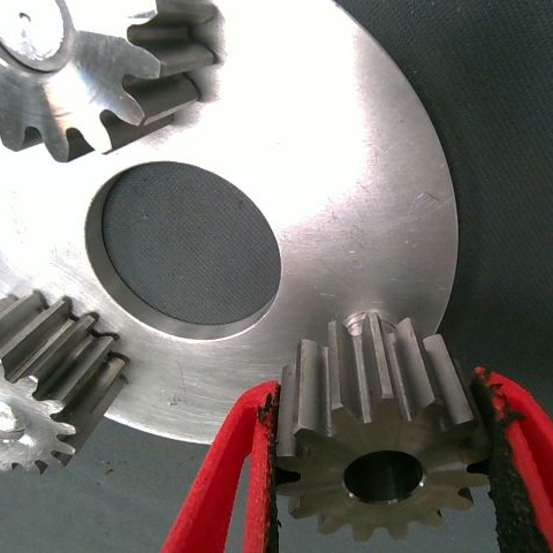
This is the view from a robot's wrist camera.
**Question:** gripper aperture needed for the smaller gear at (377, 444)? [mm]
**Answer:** 38 millimeters

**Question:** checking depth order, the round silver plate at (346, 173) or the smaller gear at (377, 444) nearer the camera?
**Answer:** the smaller gear

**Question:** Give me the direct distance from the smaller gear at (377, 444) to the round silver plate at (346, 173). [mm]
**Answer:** 58 millimeters

